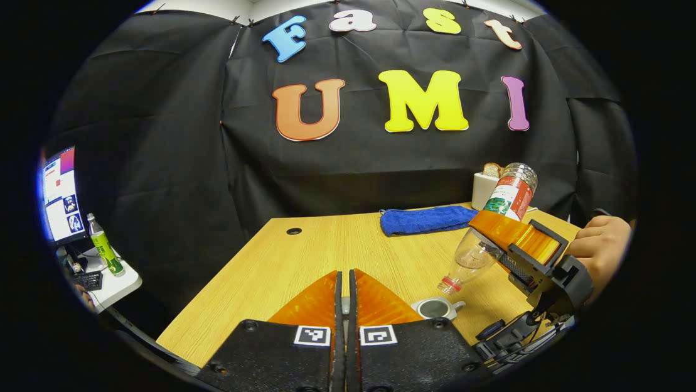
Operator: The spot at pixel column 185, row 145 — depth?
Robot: 22.2 inches.
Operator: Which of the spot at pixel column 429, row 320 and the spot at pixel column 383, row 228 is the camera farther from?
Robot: The spot at pixel column 383, row 228.
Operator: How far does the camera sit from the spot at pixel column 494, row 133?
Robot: 24.7 inches.
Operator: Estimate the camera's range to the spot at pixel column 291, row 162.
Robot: 29.1 inches.
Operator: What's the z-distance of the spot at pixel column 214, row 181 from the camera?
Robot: 27.7 inches.
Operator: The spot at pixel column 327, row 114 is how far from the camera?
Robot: 27.9 inches.
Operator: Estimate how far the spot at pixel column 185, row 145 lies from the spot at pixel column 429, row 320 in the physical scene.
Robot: 34.5 inches.
